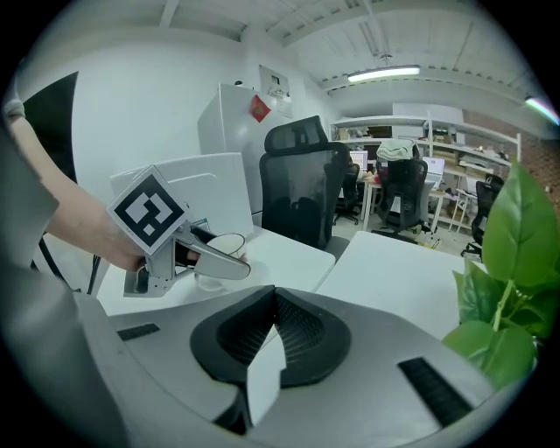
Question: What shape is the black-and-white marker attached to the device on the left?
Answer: Square

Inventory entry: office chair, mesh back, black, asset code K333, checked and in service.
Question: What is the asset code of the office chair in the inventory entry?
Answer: K333

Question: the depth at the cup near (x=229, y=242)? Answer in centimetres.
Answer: It's roughly 24.0cm from the lens.

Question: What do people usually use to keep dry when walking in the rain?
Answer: An umbrella

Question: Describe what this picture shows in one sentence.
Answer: A wide-angle view of a bright office workspace, with a gripper in the foreground, white tables, black office chairs, a leafy plant on the right, and a person's arm beside a second gripper with a square marker on the left.

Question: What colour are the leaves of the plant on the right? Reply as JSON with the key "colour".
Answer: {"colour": "green"}

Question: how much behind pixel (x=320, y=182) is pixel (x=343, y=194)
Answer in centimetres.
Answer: By about 130.2cm.

